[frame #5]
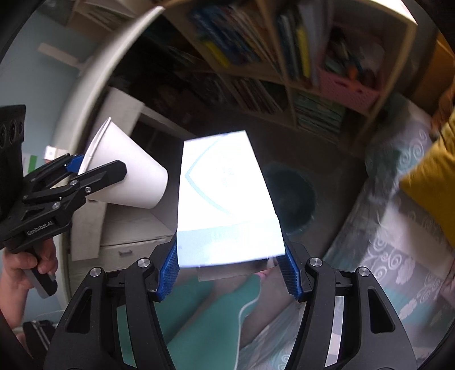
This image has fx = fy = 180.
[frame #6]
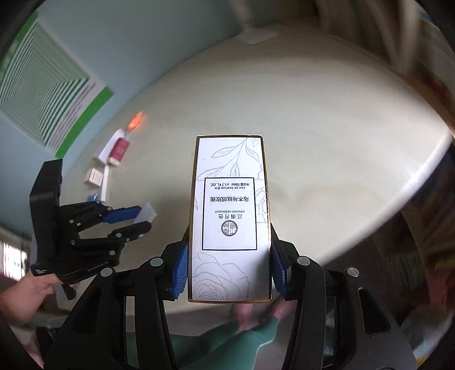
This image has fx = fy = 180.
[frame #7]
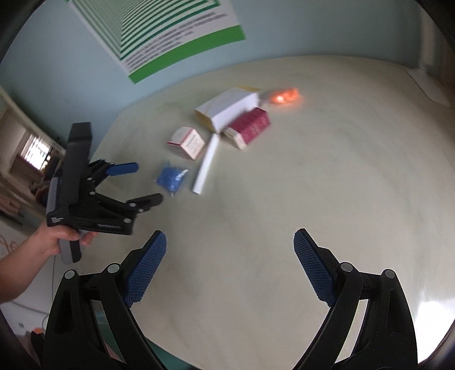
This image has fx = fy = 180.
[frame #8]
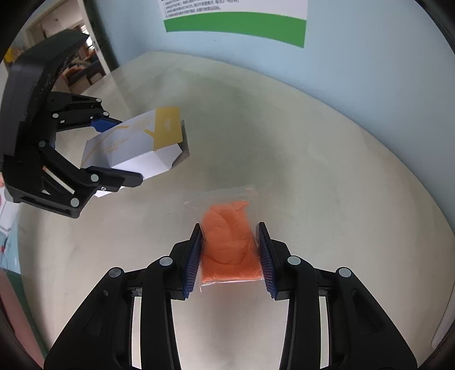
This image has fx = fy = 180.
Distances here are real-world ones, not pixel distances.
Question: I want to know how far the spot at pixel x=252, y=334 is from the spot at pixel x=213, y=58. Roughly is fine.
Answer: 51 centimeters

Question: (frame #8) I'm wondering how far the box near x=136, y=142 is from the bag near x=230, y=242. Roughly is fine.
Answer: About 10 centimeters.

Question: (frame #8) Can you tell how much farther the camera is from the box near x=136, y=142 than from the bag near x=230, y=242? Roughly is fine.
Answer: 2 centimeters behind.

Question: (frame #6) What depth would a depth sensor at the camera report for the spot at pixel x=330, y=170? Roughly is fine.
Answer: The camera is 18 centimeters from the spot at pixel x=330, y=170.

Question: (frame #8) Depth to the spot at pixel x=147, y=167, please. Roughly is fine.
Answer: Approximately 14 centimeters.

